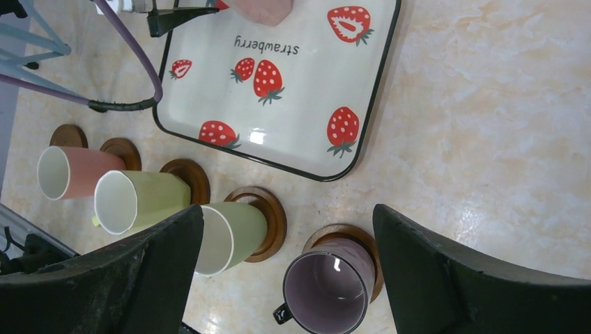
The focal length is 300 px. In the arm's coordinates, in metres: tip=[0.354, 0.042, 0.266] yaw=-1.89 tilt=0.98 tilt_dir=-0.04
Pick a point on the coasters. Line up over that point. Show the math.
Coasters: pixel (275, 216)
Going straight down, the gripper lands at: (365, 195)
Offset right in the picture ≈ -0.122 m
Offset up in the picture ≈ -0.031 m
Picture right, in the arm's axes = (cos(yaw), sin(yaw)) = (cos(-1.89), sin(-1.89)) = (-0.314, -0.949)
Picture up, in the arm's axes = (-sin(yaw), cos(yaw)) = (0.949, -0.314)
Move = offset right × picture right + offset up × picture up = -0.122 × (-0.314, -0.949) + (-0.031) × (0.949, -0.314) = (0.009, 0.126) m
Target = tip + move = (0.354, 0.042) + (0.009, 0.126) = (0.363, 0.168) m
Length of the move = √(0.009² + 0.126²) = 0.126 m
Lined up before the move (within 0.02 m)? 0.126 ≥ 0.02, so no
